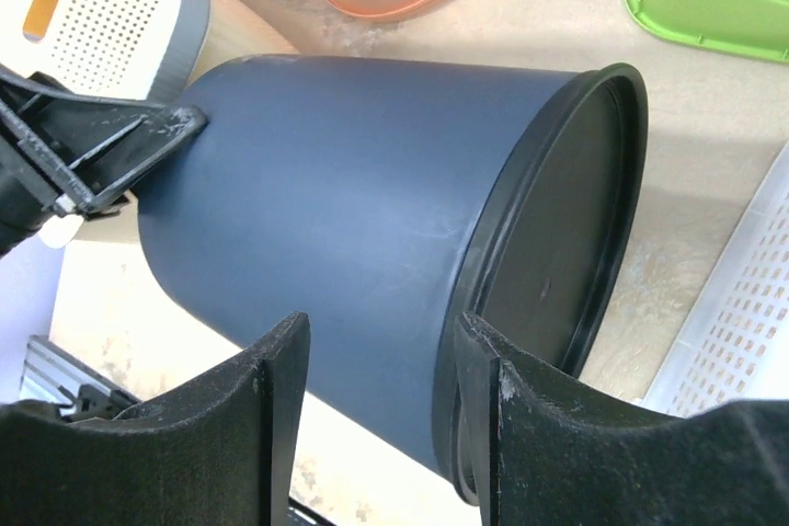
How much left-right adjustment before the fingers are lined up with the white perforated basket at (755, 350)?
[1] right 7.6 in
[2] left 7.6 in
[1] right 7.6 in
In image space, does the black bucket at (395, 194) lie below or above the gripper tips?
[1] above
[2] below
[1] above
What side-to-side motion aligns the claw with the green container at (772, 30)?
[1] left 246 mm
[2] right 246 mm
[2] right 246 mm
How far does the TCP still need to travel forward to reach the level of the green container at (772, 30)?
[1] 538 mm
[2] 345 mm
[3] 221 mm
[3] 221 mm
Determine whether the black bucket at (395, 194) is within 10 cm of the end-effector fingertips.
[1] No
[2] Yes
[2] Yes
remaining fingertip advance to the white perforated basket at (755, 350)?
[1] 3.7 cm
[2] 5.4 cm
[1] 3.7 cm
